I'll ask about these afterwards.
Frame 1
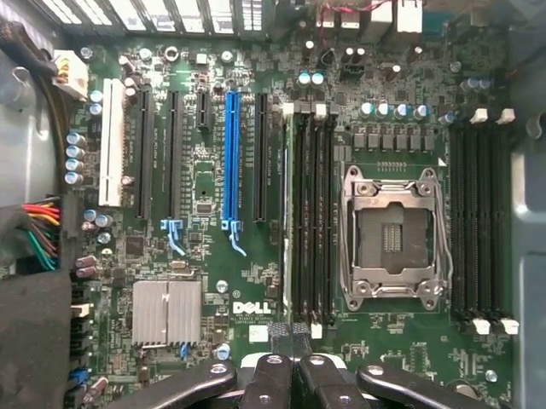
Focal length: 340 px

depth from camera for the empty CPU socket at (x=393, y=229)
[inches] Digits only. 9.5
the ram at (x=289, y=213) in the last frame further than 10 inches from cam no
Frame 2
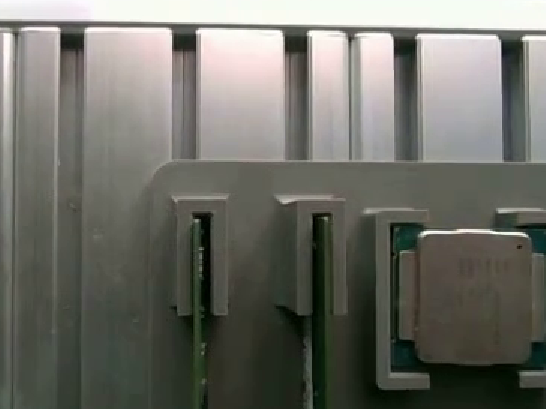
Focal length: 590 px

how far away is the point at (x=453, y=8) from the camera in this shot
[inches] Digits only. 9.0
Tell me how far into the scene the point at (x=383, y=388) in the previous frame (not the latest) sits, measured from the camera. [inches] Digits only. 3.2
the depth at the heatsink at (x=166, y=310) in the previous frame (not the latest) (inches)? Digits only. 8.9
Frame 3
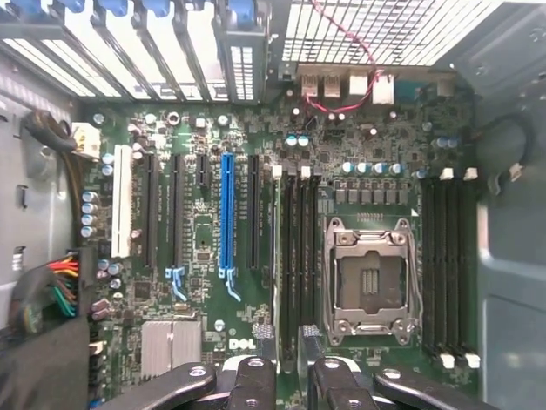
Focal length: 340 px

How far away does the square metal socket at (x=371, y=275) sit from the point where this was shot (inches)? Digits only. 11.0
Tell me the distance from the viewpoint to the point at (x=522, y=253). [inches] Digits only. 9.6
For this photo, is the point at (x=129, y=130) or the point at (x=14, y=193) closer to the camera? point at (x=14, y=193)
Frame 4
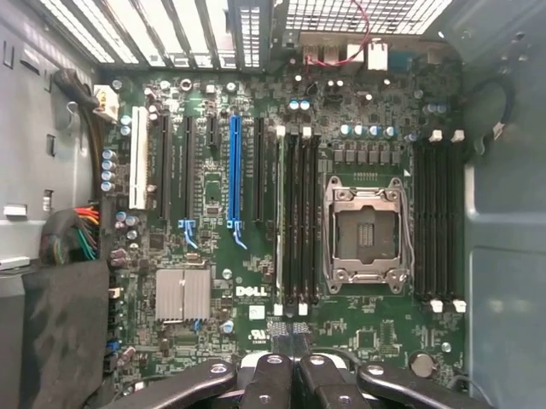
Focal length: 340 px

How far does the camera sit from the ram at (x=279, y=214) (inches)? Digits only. 11.3
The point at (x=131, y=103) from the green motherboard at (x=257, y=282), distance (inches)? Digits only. 7.6
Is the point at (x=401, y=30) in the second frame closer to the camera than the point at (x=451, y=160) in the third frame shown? yes
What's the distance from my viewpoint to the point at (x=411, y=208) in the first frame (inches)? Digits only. 9.5
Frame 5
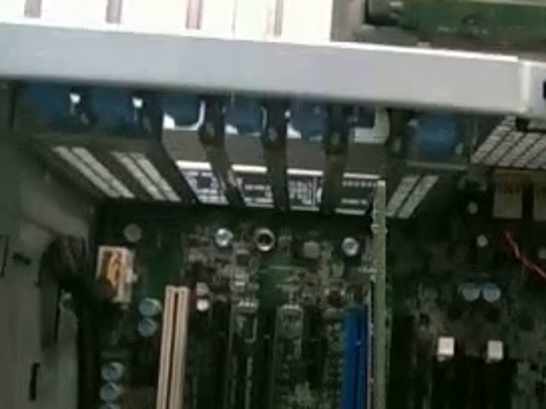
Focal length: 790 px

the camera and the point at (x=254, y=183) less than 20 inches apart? yes
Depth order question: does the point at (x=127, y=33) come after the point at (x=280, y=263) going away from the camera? no
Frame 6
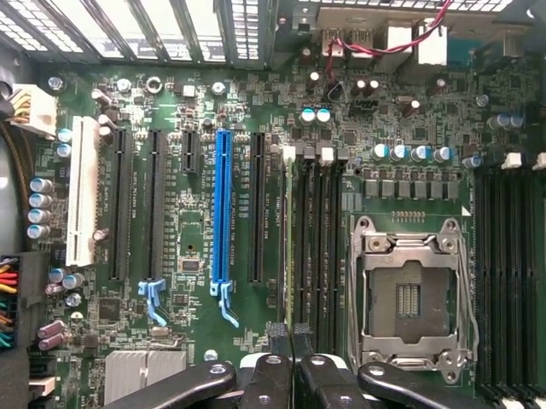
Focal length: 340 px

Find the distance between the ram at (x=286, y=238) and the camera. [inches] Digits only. 8.0
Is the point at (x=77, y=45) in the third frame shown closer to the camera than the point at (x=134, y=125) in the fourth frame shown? yes
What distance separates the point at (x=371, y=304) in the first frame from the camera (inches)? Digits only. 9.5
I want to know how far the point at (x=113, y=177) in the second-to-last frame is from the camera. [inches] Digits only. 12.7
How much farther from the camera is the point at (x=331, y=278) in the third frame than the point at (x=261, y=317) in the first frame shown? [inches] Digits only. 1.6
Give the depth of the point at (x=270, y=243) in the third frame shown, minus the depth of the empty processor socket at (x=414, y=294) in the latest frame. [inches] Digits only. 2.7
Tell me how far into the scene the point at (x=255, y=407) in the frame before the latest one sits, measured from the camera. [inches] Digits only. 13.8
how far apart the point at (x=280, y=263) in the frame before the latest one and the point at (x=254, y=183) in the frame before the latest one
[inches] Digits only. 2.4
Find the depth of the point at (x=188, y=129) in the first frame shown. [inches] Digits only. 9.5
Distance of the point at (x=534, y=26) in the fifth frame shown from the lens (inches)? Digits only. 13.4
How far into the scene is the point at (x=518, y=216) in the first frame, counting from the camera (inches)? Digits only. 9.7
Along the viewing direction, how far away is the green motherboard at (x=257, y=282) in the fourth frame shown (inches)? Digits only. 11.6
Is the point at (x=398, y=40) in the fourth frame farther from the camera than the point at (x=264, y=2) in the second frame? yes
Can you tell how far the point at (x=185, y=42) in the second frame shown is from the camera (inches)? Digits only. 8.4
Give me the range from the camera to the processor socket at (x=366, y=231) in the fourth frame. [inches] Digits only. 11.7
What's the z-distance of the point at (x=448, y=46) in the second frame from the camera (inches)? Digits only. 8.9
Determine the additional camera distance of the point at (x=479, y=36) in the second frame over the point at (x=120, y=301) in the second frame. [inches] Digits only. 1.2
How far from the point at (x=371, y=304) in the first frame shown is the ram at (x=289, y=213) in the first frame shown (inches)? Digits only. 3.6
